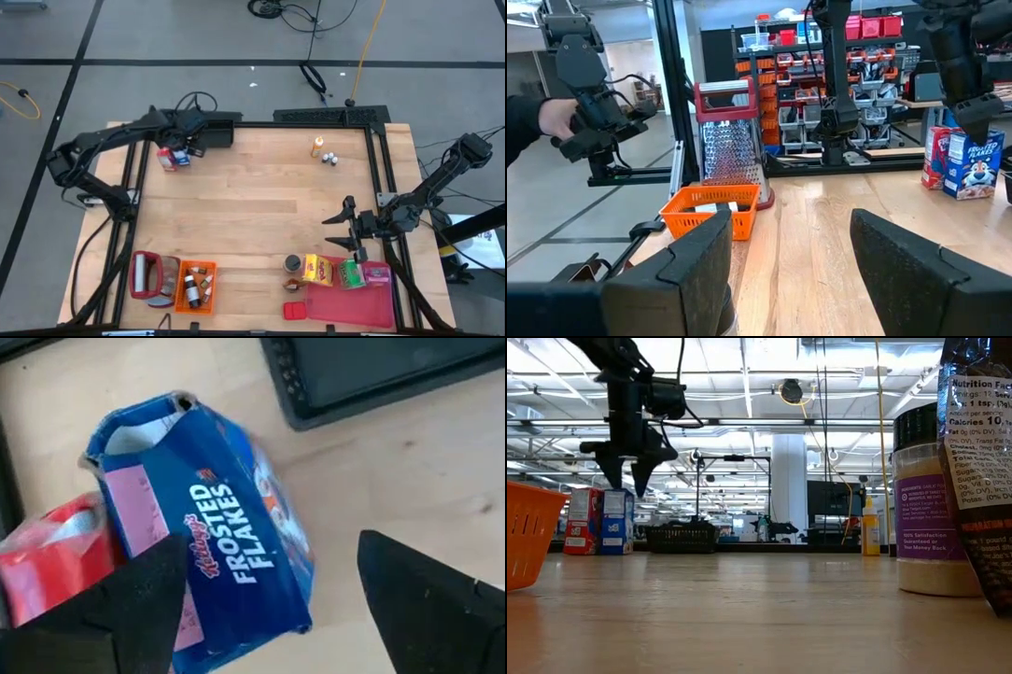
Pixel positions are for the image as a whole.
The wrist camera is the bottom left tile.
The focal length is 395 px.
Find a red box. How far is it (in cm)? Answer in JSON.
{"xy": [42, 557], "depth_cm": 11.2}
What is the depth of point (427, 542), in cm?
20.4
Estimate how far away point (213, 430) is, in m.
0.12
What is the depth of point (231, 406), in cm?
22.4
